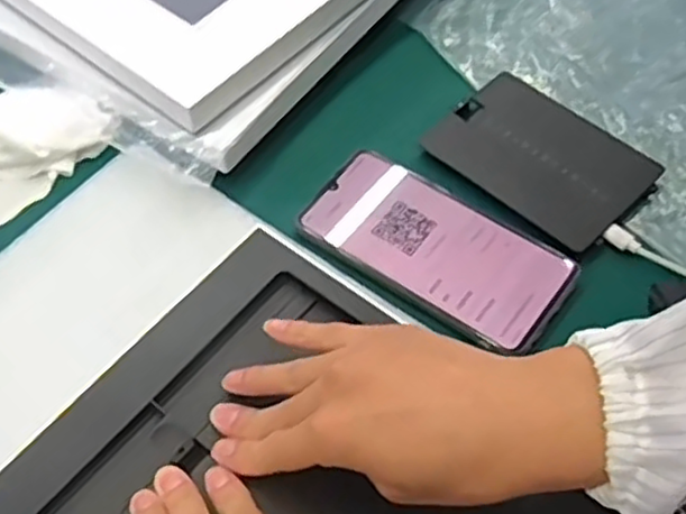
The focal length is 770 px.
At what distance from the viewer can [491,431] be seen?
0.278 meters

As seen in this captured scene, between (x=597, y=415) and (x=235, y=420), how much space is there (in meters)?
0.163

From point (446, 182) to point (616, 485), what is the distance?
23.9 centimetres

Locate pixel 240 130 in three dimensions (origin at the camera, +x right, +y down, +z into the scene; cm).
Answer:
(-6.1, -7.1, 45.8)

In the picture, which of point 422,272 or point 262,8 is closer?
point 422,272

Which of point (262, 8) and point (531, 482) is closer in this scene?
point (531, 482)

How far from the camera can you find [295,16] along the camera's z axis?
48.5 cm

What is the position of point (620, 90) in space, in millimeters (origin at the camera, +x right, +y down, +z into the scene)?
(171, -100, 519)

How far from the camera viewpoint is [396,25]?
0.557 metres

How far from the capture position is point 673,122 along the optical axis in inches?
19.71

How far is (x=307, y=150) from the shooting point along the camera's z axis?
1.579 feet

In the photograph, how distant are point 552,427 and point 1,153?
0.367m

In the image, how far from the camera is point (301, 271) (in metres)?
0.411

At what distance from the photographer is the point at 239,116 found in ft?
1.510

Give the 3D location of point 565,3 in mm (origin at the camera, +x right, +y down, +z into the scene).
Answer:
(149, -169, 572)

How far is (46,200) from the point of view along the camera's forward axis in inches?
18.40

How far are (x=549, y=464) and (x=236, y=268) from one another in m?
0.207

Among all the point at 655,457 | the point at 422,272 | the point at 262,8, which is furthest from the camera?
the point at 262,8

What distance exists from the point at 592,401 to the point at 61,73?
38.5 centimetres

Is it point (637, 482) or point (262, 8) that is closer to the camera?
point (637, 482)

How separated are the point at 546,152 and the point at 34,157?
12.23 inches

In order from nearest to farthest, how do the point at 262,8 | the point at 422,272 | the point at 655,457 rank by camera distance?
the point at 655,457 < the point at 422,272 < the point at 262,8

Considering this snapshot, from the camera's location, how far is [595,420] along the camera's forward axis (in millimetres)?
270
